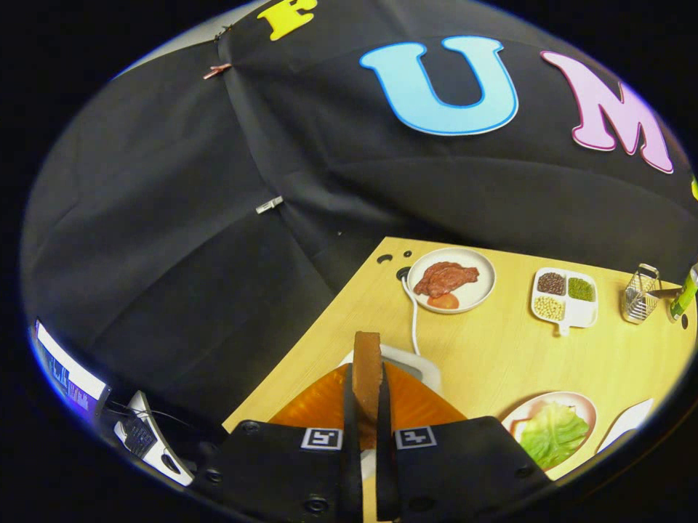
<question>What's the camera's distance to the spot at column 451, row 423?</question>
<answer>2.4 inches.</answer>
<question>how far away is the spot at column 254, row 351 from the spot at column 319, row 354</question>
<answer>19.0 inches.</answer>
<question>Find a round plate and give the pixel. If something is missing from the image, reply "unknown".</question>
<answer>column 479, row 294</answer>
